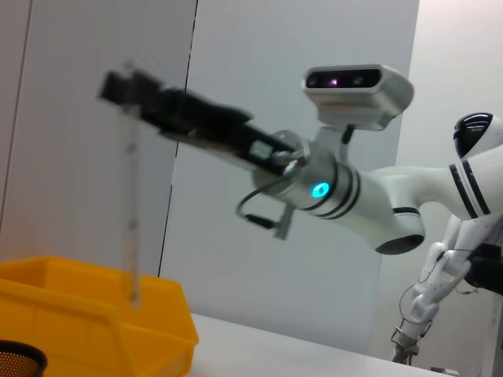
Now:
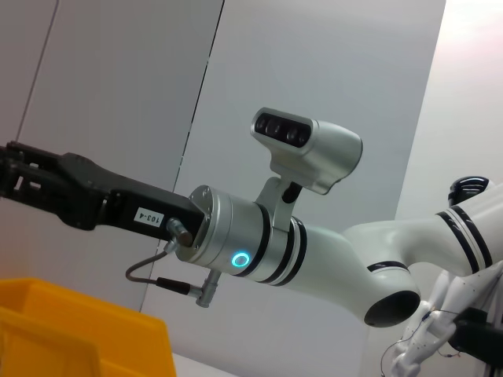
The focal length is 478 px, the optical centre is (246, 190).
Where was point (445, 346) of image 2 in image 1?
[461, 284]
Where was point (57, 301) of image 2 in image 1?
[76, 274]
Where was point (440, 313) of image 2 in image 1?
[454, 252]
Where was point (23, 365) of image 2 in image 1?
[50, 335]
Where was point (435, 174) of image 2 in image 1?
[439, 115]
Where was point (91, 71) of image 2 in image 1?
[78, 48]
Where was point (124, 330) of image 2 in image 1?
[142, 295]
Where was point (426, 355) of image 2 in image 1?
[443, 294]
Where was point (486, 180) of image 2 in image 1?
[490, 115]
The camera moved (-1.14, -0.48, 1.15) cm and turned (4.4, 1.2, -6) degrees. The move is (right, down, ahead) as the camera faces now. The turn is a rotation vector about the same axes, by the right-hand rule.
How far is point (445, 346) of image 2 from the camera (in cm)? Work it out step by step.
Match in image 1: (461, 284)
Lens distortion: small
Corrected for the turn = (461, 284) rotated by (-4.4, -1.2, 6) degrees = (440, 344)
Disparity in x = 440 − 445 = -5 px, too small to triangulate
Estimated depth ≈ 232.6 cm
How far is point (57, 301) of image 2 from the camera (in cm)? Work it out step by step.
Match in image 1: (76, 274)
Lens distortion: small
Corrected for the turn = (76, 274) rotated by (-4.4, -1.2, 6) degrees = (52, 294)
Disparity in y = 294 − 301 = -7 px, too small to triangulate
Estimated depth ≈ 56.6 cm
